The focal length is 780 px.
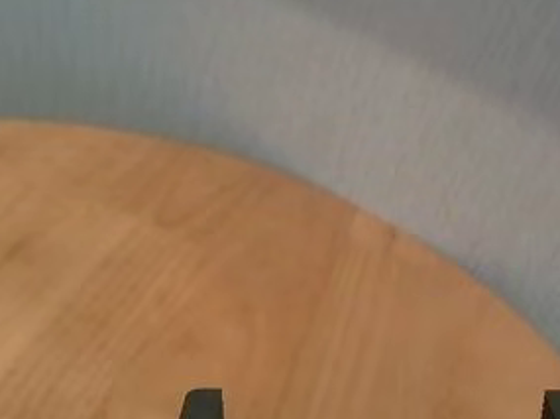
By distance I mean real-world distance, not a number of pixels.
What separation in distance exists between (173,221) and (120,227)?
1.35 inches

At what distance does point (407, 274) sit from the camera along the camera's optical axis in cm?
50.7

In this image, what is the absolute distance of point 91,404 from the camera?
36.1 cm

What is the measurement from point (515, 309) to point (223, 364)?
0.231 metres

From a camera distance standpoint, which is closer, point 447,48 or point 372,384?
point 372,384

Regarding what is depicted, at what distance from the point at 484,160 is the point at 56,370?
291 mm

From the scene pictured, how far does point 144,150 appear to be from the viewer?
55.4 centimetres

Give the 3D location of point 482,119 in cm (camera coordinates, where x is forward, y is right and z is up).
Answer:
(49.0, 13.0, 5.8)

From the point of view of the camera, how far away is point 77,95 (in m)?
0.658

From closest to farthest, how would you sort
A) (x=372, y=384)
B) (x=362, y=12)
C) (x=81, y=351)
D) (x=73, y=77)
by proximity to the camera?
1. (x=81, y=351)
2. (x=372, y=384)
3. (x=362, y=12)
4. (x=73, y=77)

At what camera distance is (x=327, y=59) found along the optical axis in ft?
1.742

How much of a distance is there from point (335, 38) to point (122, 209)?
18.0 cm

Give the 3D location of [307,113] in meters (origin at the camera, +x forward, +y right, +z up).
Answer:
(0.554, 0.020, 0.069)

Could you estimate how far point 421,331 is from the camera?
1.515 feet

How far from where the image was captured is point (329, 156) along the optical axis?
0.559 metres

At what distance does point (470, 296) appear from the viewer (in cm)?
50.3

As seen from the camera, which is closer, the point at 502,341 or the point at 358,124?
the point at 502,341

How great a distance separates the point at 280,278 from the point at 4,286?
0.507 feet

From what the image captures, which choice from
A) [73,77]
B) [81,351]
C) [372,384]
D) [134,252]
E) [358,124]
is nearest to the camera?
[81,351]

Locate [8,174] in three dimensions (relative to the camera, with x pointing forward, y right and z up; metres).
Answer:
(0.493, -0.168, 0.022)

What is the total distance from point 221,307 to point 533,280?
218 millimetres

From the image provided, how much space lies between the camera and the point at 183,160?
1.825ft

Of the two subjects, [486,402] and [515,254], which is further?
[515,254]
